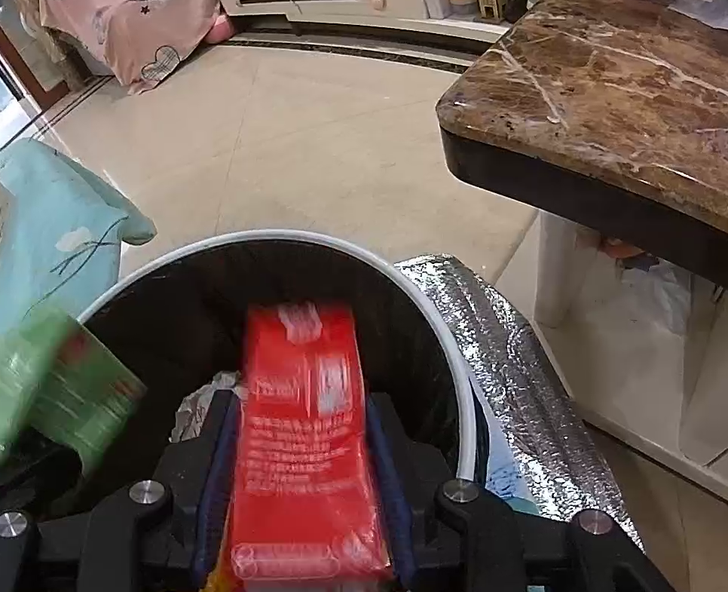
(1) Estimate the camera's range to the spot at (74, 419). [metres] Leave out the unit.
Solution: 0.137
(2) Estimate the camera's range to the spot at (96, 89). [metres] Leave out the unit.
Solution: 2.079
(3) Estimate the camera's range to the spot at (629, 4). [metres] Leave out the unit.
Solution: 0.408
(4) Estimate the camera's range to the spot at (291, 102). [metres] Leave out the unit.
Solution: 1.360
